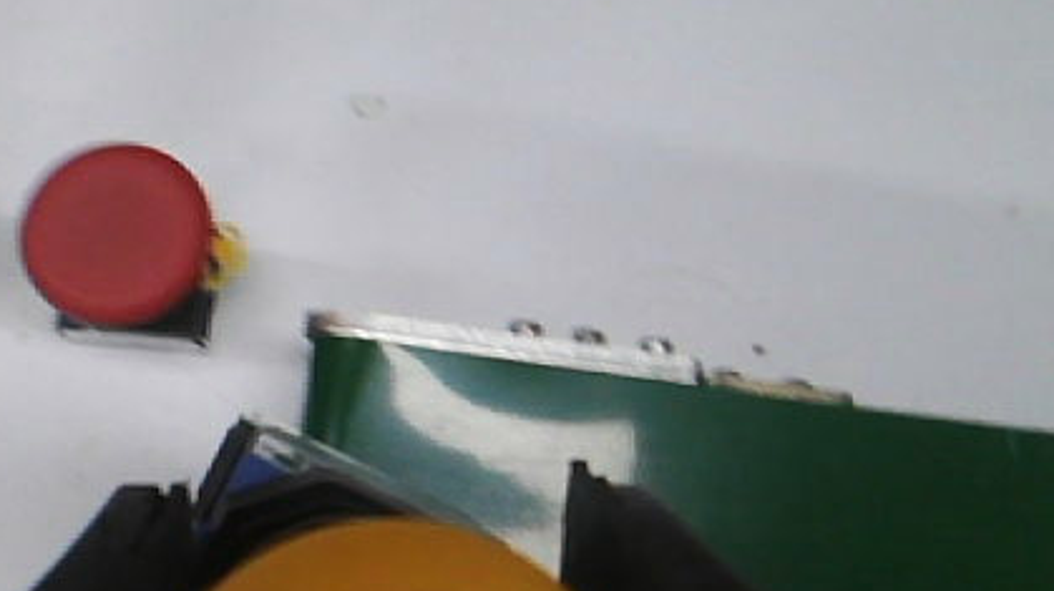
Prompt: Suppose I mirror this picture across its vertical axis. Would the red button at (122, 217) then appear on the left or right?
Response: right

Prompt: Which side of the frame should the arm head for if it wants to touch the red button at (122, 217): right or left?
Response: left

